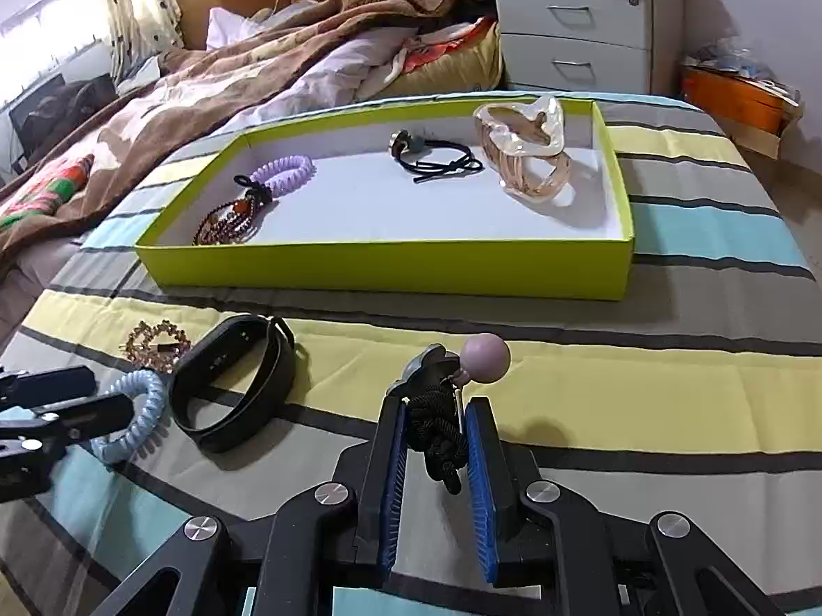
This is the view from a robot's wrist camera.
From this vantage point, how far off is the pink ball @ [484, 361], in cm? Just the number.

12.0

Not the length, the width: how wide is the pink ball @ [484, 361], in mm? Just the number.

14

